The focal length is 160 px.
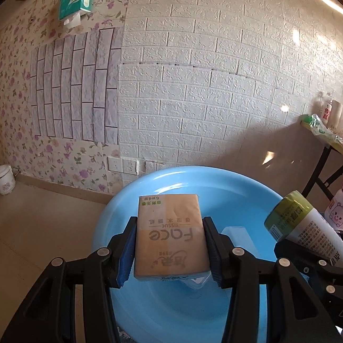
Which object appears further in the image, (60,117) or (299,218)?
(60,117)

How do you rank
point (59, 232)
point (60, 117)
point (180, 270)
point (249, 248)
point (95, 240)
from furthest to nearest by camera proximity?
point (59, 232), point (60, 117), point (249, 248), point (95, 240), point (180, 270)

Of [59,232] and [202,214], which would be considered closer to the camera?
[202,214]

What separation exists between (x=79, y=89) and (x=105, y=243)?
2.630 ft

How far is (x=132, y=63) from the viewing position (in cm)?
57.1

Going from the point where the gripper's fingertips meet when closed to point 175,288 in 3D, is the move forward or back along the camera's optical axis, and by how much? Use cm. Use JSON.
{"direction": "forward", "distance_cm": 3.2}

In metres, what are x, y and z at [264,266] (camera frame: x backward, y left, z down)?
(-0.063, -0.049, 0.049)

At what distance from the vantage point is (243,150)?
2.385ft

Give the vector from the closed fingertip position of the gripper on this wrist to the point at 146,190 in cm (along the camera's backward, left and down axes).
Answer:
(-7.9, 3.2, -1.7)

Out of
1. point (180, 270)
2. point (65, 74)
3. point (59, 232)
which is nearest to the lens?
point (180, 270)

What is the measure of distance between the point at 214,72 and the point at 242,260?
0.69m

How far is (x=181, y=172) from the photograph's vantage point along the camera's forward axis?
0.790 ft

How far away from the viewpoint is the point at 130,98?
2.152 feet

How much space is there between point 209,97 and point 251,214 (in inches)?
21.61

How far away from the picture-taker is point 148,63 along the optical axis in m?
0.57

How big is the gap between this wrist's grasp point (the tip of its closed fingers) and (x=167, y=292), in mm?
109

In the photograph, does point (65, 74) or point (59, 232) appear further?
point (59, 232)

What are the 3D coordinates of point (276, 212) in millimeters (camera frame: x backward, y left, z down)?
(-112, -88, 33)

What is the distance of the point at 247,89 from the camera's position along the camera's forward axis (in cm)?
57.7

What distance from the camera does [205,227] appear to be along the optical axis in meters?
0.10

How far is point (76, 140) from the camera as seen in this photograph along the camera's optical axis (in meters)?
0.79

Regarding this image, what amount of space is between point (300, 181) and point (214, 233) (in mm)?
1021

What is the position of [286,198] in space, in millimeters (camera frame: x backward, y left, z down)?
(-110, -97, 22)

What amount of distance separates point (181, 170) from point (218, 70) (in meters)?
0.55

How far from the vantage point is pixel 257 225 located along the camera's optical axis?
219 mm

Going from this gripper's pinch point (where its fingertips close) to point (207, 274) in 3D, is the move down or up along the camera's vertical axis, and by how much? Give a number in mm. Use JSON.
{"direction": "down", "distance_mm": 23}

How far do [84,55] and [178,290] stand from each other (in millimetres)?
903
